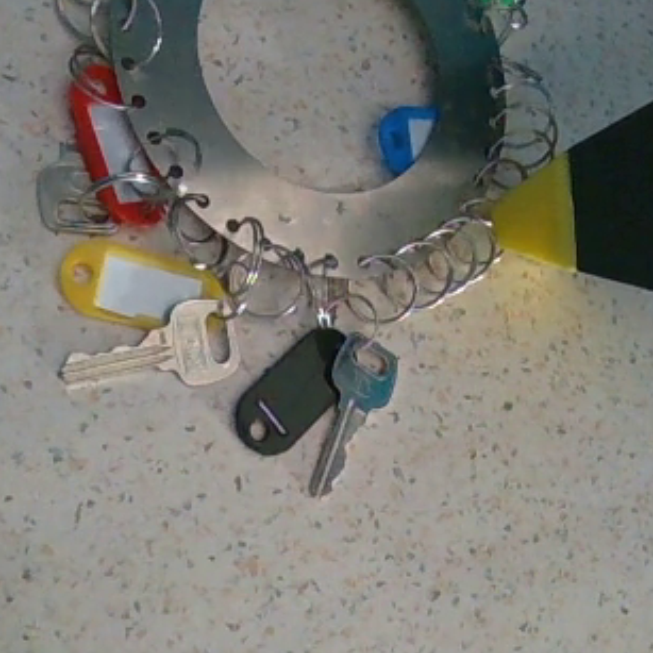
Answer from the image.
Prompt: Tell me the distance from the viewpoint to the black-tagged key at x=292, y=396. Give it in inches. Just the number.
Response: 9.9

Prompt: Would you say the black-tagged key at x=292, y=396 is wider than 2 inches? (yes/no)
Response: no

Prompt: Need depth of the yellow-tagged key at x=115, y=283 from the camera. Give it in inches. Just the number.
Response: 9.3

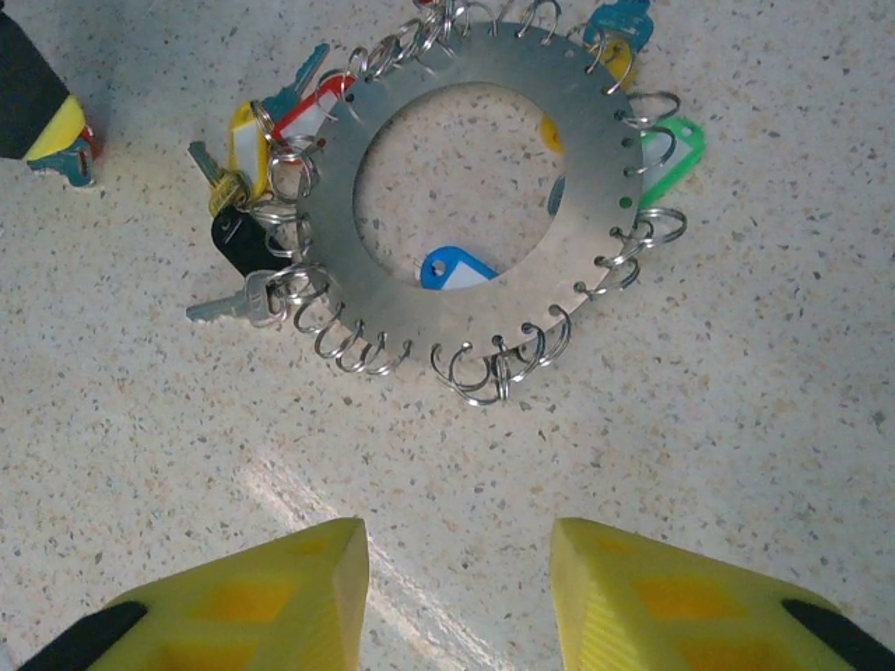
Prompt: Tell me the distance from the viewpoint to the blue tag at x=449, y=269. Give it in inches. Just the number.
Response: 8.2

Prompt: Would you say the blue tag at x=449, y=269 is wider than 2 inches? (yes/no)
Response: no

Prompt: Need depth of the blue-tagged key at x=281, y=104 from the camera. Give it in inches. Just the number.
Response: 9.9

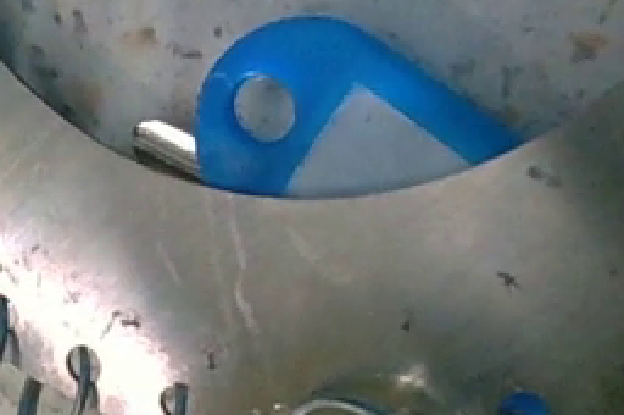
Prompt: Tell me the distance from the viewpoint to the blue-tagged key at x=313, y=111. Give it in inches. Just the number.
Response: 3.4

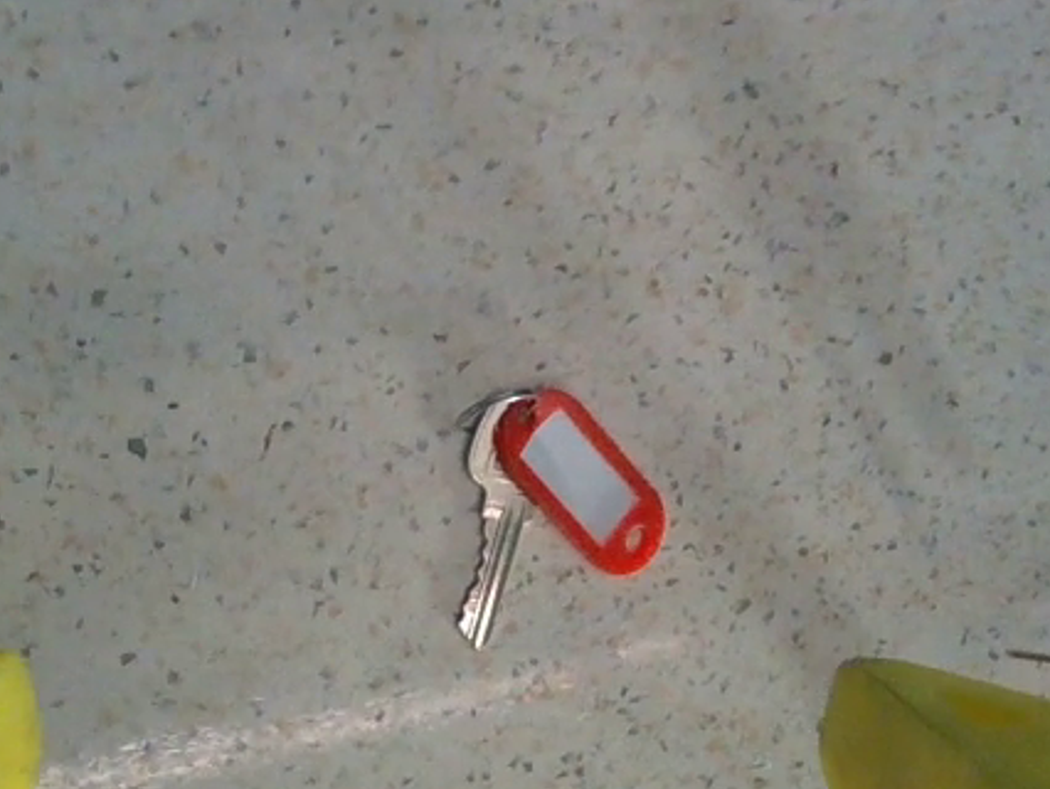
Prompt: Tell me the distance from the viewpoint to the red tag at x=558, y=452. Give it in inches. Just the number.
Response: 8.1

